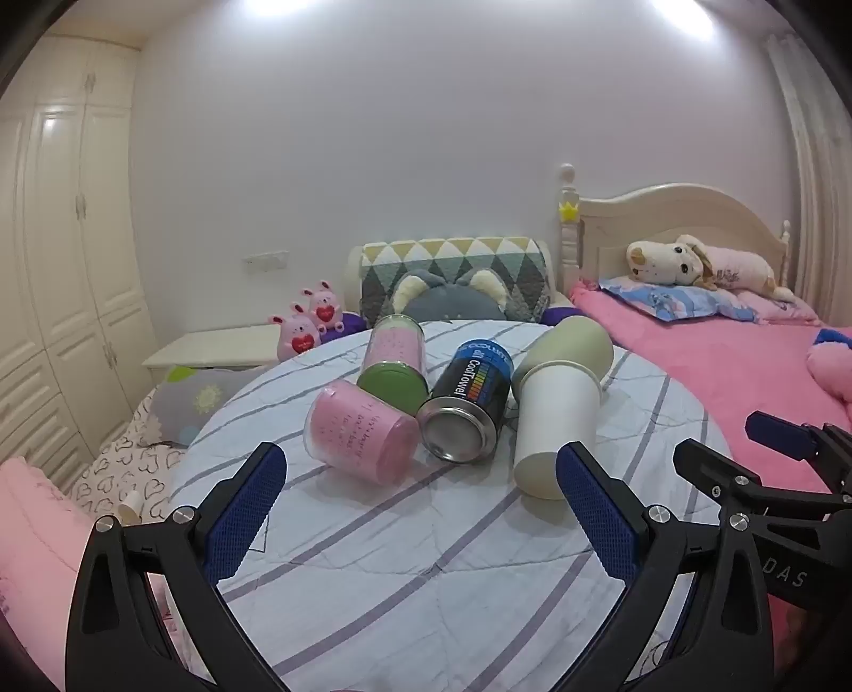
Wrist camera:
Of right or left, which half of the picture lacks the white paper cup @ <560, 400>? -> left
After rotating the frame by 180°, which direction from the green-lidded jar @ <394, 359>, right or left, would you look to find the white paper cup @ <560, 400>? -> left
